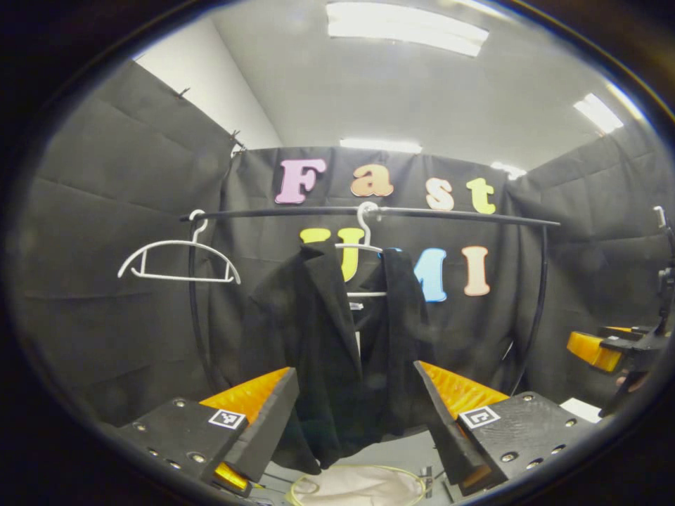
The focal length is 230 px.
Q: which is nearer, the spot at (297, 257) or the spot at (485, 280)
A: the spot at (297, 257)
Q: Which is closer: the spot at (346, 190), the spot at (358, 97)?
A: the spot at (346, 190)
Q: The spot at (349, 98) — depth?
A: 2.02 m
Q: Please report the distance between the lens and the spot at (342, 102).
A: 2.12 m
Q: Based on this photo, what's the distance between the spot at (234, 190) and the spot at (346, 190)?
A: 0.70 m
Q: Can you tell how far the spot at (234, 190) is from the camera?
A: 1.27 m
